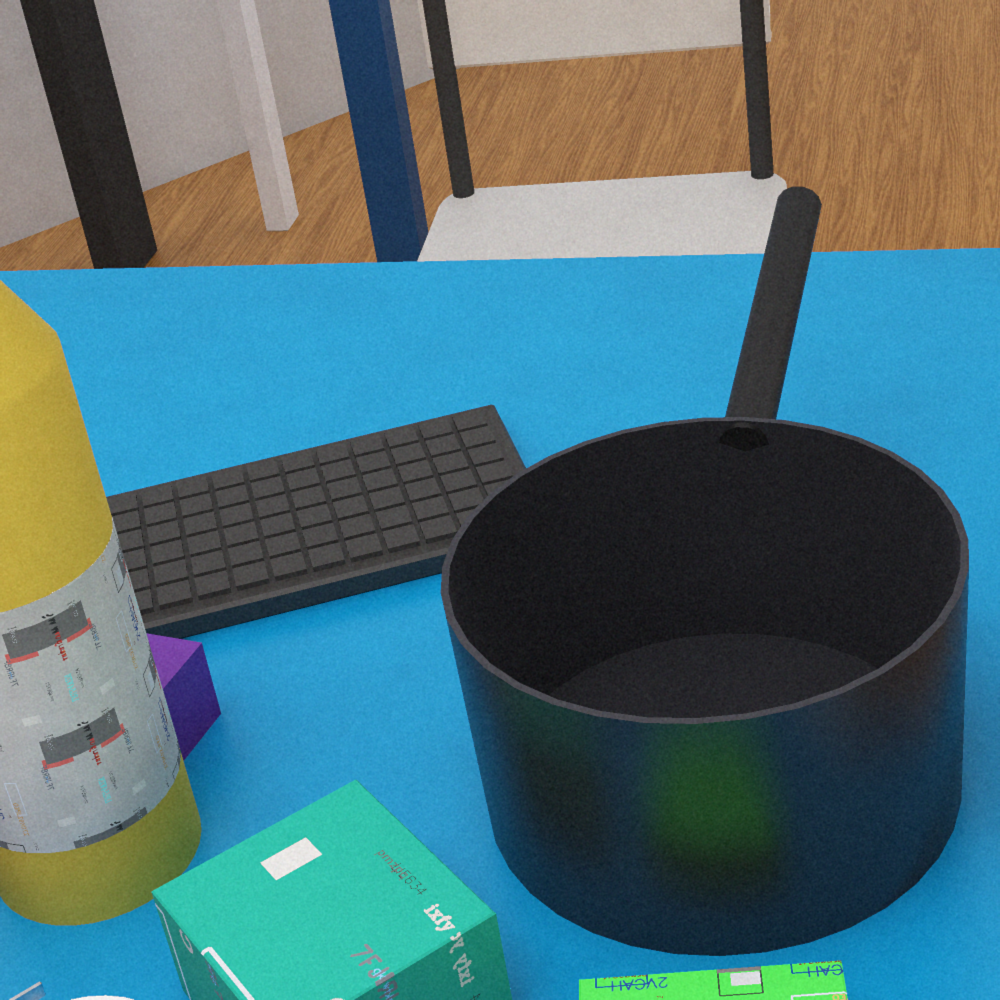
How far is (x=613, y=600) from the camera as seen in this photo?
84.7 cm

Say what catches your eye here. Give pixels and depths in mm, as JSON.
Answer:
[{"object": "pot", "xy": [712, 624], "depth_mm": 862}]

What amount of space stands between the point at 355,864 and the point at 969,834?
24.1 centimetres

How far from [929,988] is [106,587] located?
0.334m

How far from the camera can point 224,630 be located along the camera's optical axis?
36.44 inches

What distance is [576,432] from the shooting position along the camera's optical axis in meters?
1.036

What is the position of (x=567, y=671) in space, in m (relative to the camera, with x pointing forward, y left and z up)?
(0.849, -0.030, -0.076)

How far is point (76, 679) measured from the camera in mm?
711

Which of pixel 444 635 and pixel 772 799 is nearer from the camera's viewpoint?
pixel 772 799

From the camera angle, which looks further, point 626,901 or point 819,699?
point 626,901

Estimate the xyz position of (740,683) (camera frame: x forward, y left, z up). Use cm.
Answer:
(83.3, -10.5, -8.0)

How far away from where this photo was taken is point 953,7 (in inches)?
159.72

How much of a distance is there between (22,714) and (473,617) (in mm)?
182

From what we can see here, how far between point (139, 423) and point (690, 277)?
345 mm

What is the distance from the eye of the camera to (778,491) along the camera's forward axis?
816 millimetres

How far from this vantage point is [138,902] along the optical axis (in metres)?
0.771

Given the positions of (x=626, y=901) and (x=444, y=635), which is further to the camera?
(x=444, y=635)

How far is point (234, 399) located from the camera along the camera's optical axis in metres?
1.119
